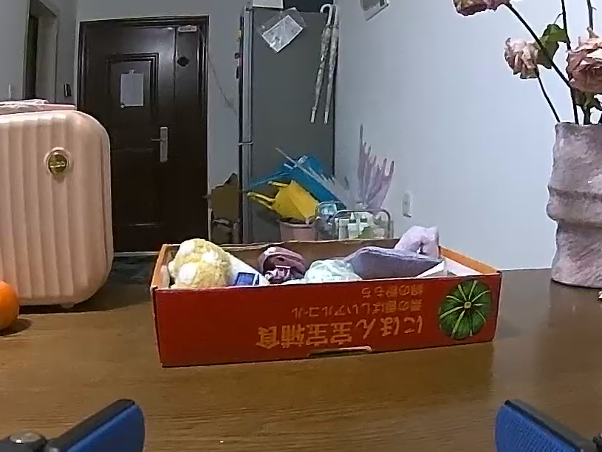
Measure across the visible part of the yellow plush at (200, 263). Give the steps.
True size ≈ 6.4 cm
Endpoints: (170, 263), (230, 263)
Apparent size = 230 - 170 = 60 px
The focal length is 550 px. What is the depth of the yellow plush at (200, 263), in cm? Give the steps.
Distance from the camera = focal length · true size / apparent size = 550 · 6.4 / 60 = 58.7 cm
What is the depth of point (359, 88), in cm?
271.9
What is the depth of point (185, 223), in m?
4.919
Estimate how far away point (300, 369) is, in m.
0.468
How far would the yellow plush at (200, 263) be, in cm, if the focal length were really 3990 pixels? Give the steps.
Distance from the camera = focal length · true size / apparent size = 3990 · 6.4 / 60 = 425.6 cm
